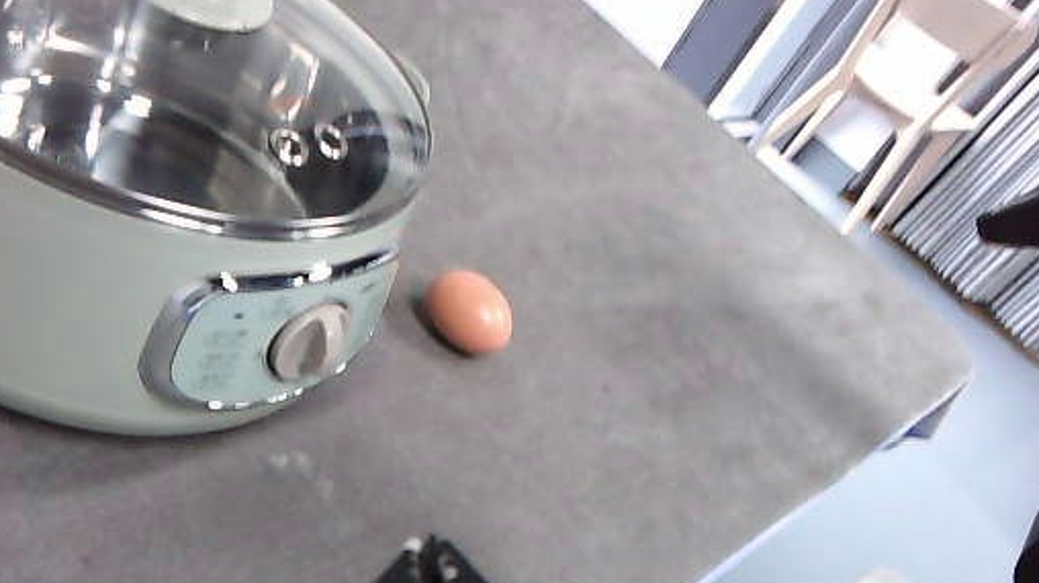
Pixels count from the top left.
**Can you estimate how far the egg at (467,314) is from the pot at (5,305) in centimeters?**
Around 27.3 centimeters, point to point.

**Quick check: width of the egg at (467,314) in centimeters?**
It's about 6.0 centimeters across.

**At what distance from the camera does the egg at (467,314) appear in centimeters?**
Its depth is about 54.8 centimeters.

